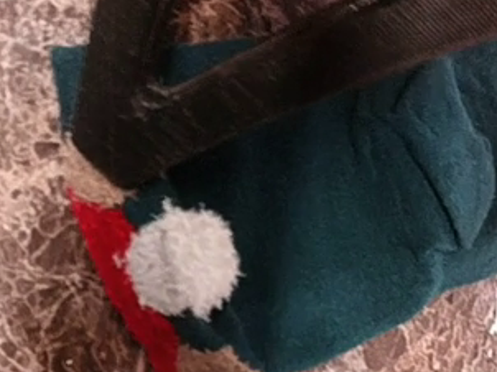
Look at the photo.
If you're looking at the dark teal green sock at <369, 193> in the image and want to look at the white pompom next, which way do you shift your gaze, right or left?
left
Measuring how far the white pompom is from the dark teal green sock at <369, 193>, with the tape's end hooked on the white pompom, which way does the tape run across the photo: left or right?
right
